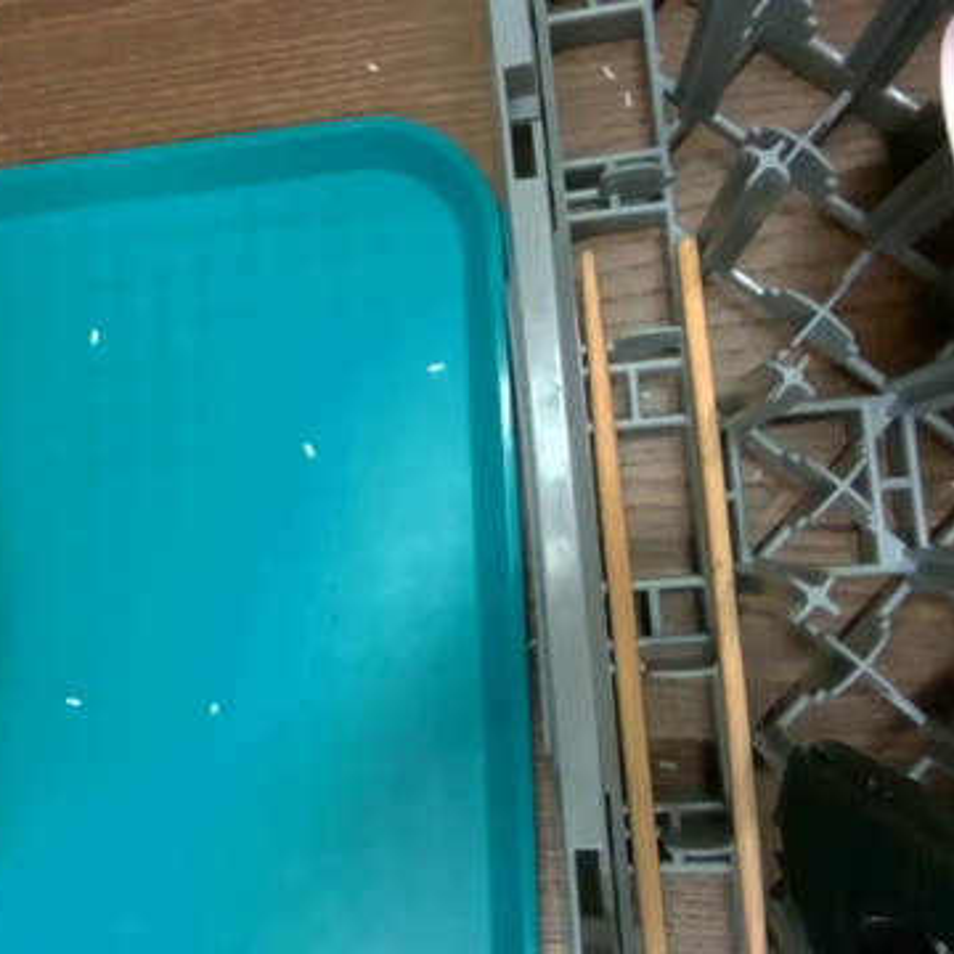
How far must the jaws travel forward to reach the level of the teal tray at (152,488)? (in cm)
22.5 centimetres.
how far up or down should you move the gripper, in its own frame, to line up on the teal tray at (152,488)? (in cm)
Down by 7.1 centimetres.
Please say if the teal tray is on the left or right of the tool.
Left.
